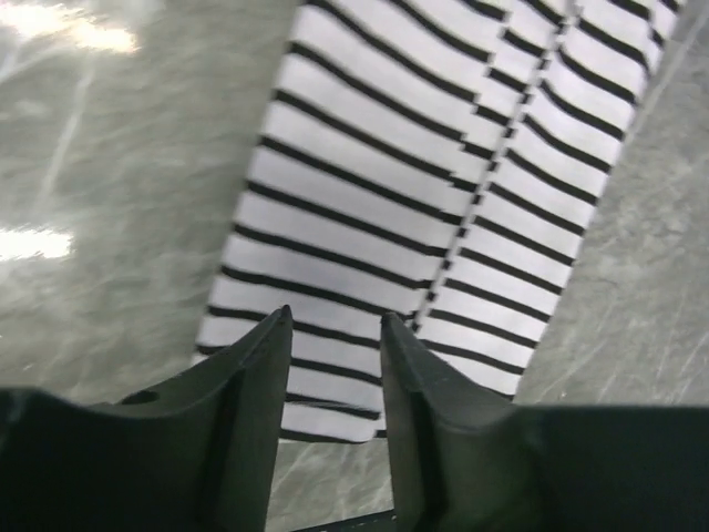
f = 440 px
Operator: Find the distance between the surface at column 598, row 234 and the surface at column 47, row 313.
Robot: 30.6 cm.
Operator: Q: distance between the surface at column 552, row 17 and the surface at column 646, row 236?
Robot: 17.1 cm.
Operator: Work out how far the surface at column 646, row 236 is from the camera's viewpoint.
Robot: 30.3 cm.
